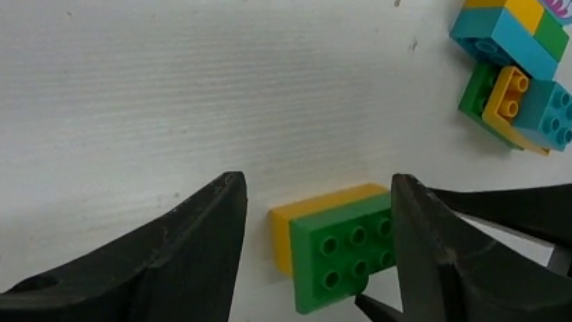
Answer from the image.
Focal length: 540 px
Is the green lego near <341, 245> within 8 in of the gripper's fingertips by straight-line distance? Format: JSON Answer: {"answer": true}
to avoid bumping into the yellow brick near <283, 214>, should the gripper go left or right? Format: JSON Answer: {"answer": "right"}
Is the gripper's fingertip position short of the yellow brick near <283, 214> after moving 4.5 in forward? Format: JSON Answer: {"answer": false}
